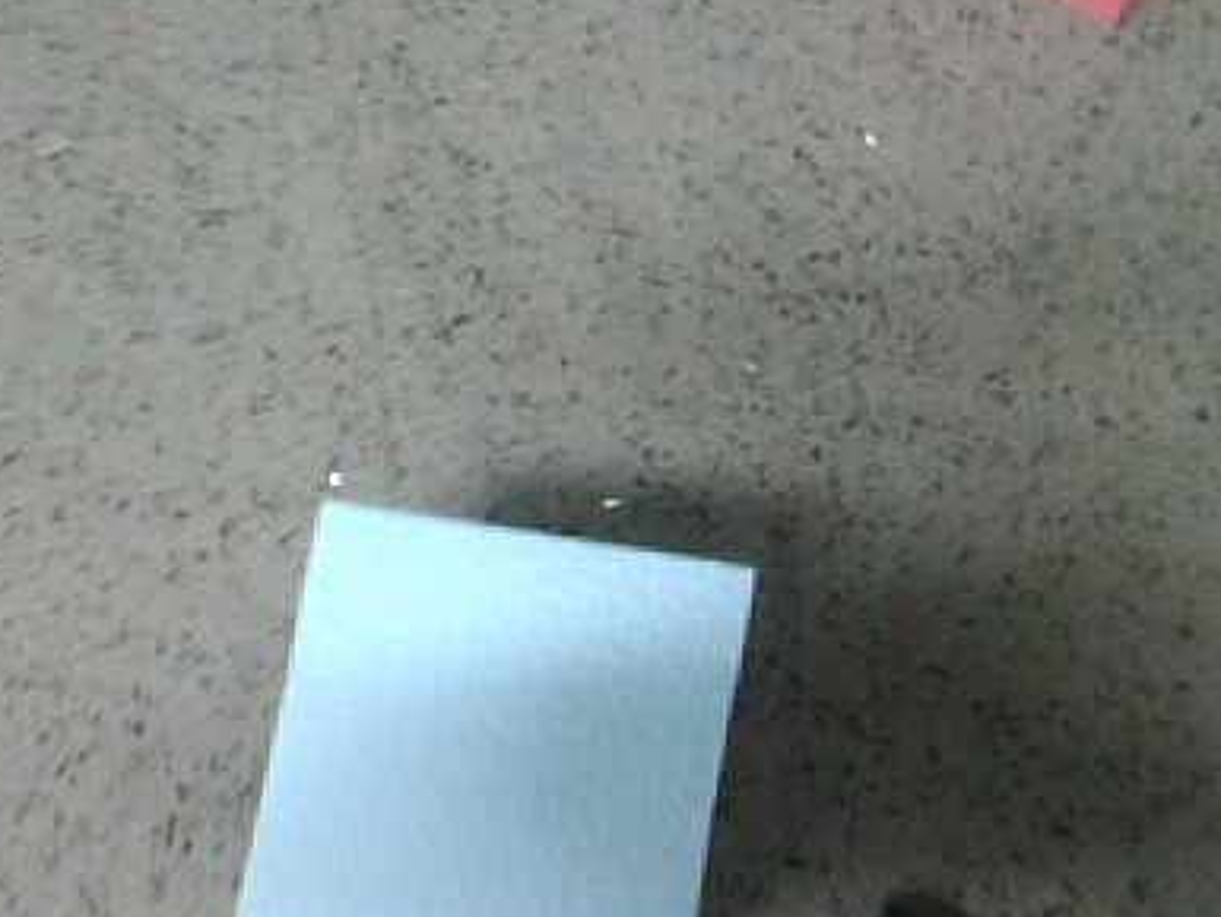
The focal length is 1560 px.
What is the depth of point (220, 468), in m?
0.29
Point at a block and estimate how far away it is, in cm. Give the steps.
Location: (483, 820)
Opposite edges: (279, 716), (712, 802)
Apparent size = sqrt((712 - 279)**2 + (802 - 716)**2) = 441 px
Physical size ~ 5.8 cm
Depth = focal length * physical size / apparent size = 1560 * 5.8 / 441 = 20.5 cm
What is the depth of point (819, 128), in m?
0.28
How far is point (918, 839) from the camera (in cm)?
25.1
